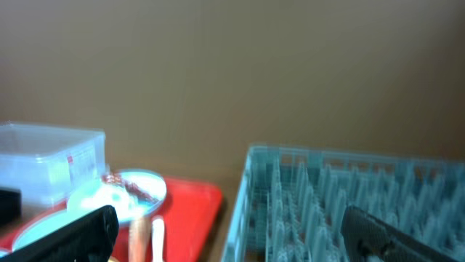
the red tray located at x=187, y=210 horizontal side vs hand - left
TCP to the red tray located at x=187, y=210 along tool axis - 0.288 metres
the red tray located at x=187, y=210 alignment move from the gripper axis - 0.086 metres to the left and 0.268 metres down
